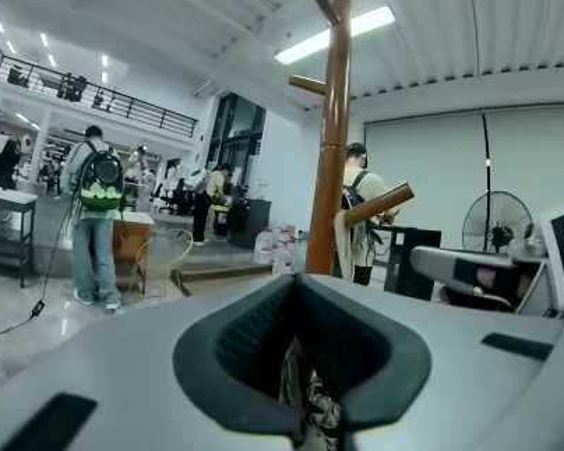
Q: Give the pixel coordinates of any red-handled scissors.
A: This photo doesn't show any red-handled scissors.
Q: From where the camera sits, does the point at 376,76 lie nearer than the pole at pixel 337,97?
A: nope
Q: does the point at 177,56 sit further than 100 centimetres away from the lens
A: yep
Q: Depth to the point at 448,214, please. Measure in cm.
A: Roughly 271 centimetres.
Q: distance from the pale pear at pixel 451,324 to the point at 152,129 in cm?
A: I can't find the pale pear in this picture.
